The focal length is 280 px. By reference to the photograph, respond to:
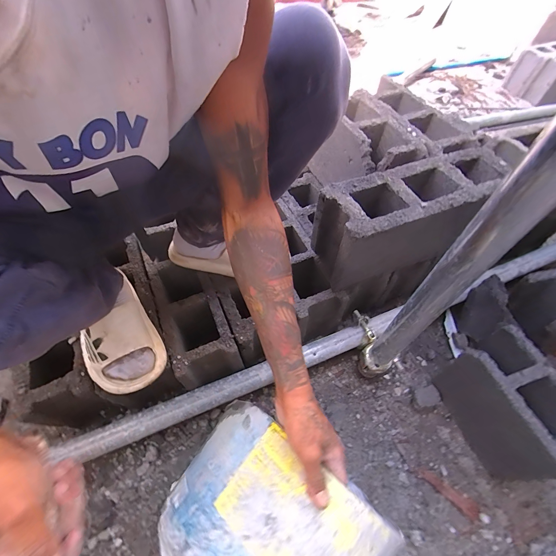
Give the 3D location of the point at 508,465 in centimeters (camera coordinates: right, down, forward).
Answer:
(43.8, 35.5, 53.5)

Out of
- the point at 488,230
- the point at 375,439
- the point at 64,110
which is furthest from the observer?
the point at 375,439

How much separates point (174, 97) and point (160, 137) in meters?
0.05

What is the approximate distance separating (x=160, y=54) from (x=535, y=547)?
0.93 metres

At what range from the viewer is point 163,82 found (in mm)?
230

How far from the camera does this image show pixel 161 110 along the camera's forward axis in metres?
0.25

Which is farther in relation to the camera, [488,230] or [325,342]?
[325,342]

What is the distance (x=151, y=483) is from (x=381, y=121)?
3.042ft

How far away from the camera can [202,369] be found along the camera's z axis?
1.857 ft

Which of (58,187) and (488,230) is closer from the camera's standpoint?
(58,187)

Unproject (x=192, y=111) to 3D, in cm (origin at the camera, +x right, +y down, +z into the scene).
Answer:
(-7.9, -15.3, 26.1)

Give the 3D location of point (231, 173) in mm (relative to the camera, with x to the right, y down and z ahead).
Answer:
(-51, -112, 304)

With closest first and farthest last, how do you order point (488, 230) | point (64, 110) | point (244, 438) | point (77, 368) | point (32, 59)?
point (32, 59)
point (64, 110)
point (488, 230)
point (244, 438)
point (77, 368)

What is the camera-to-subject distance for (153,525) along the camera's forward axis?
1.750ft

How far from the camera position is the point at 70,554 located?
0.791 ft

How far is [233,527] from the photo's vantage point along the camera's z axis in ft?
1.09

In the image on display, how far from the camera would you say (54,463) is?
0.27m

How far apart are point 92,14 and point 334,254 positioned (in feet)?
1.55

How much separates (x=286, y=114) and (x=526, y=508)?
0.83 m

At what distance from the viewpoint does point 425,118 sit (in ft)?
2.20

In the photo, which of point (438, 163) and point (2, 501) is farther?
point (438, 163)

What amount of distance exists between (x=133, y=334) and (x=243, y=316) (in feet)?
0.66

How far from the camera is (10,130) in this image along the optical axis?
0.18 metres
